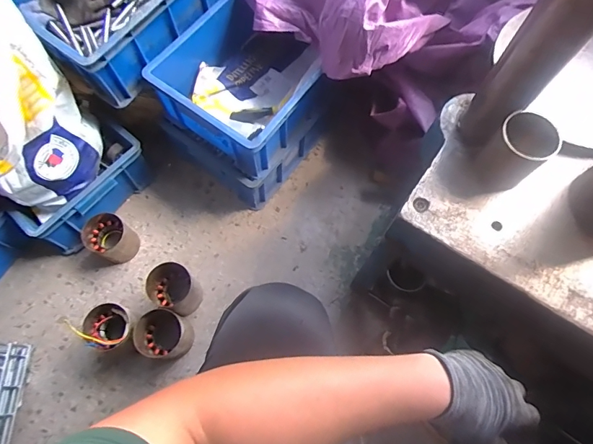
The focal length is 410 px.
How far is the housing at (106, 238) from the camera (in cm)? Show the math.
Endpoints: (88, 220), (132, 258)
Actual size ≈ 14.0 cm
Size in the image = √((132 - 88)² + (258 - 220)²) = 58 px
Depth = focal length × actual size / size in the image = 410 × 14.0 / 58 = 99.0 cm
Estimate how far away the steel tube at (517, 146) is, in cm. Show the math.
Endpoints: (478, 180), (553, 124)
Actual size ≈ 12.2 cm
Size in the image = √((553 - 478)² + (180 - 124)²) = 94 px
Depth = focal length × actual size / size in the image = 410 × 12.2 / 94 = 53.2 cm
